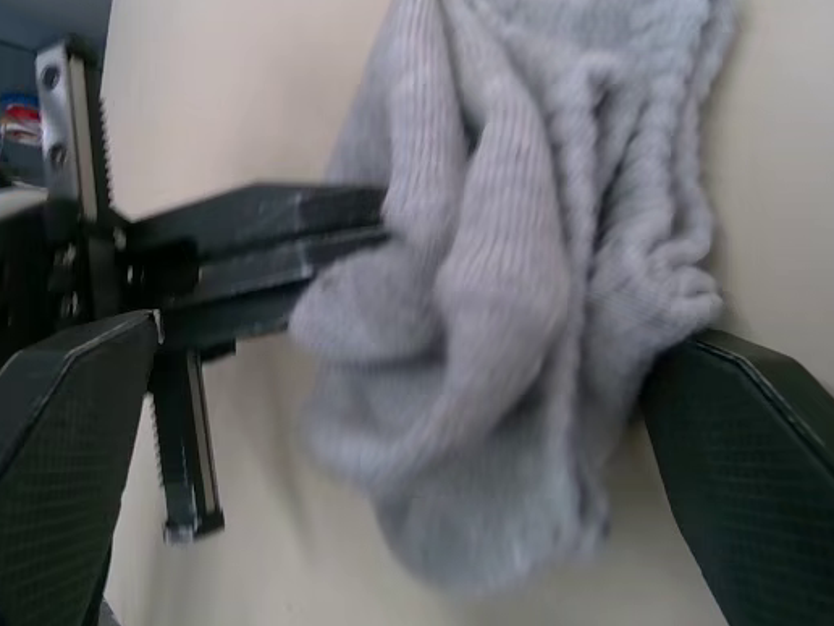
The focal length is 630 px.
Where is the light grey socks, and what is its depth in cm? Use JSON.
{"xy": [522, 232], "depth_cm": 7.5}
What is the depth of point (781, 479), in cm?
6.4
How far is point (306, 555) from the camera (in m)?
0.183
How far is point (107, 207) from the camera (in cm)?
13.8
